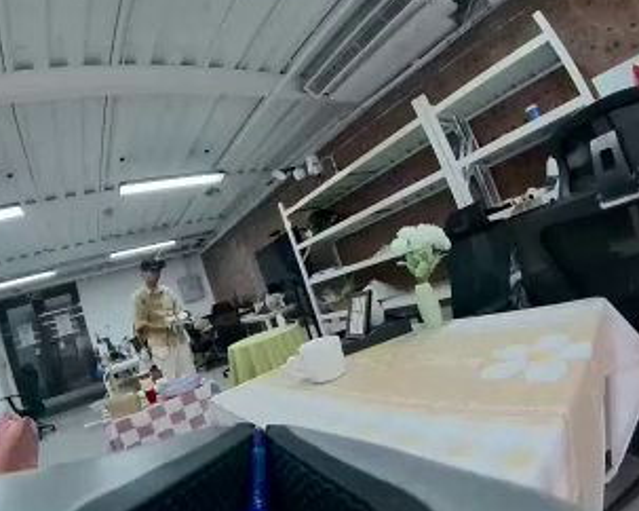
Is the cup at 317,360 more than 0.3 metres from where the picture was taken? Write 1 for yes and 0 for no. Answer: 1
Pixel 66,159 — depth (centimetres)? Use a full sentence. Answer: The distance between the lens and pixel 66,159 is 247.2 centimetres.
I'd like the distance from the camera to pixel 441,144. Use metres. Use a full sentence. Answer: From the lens, pixel 441,144 is about 2.173 metres away.
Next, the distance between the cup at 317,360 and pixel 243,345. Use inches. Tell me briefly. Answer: Straight-line distance, the cup at 317,360 to pixel 243,345: 66.3 inches.
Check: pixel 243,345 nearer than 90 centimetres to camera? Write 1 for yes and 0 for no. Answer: 0
